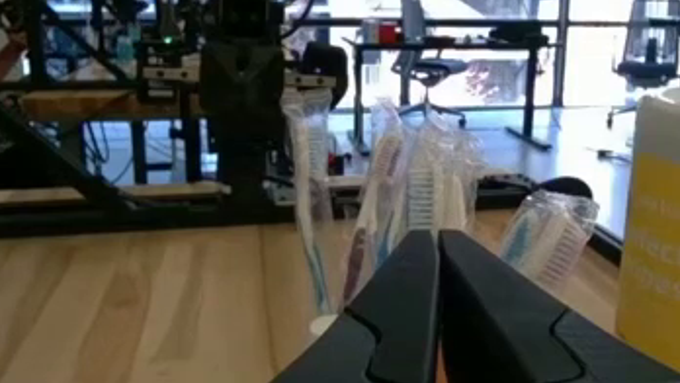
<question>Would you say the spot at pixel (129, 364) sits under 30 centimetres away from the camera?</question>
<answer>no</answer>
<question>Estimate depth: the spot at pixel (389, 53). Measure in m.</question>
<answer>4.41 metres</answer>
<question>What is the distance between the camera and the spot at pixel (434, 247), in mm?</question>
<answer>97 millimetres</answer>
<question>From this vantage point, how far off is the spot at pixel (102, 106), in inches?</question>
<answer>64 inches</answer>
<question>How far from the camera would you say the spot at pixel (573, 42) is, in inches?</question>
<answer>184 inches</answer>
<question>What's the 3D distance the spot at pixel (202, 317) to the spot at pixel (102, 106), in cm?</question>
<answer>124 centimetres</answer>
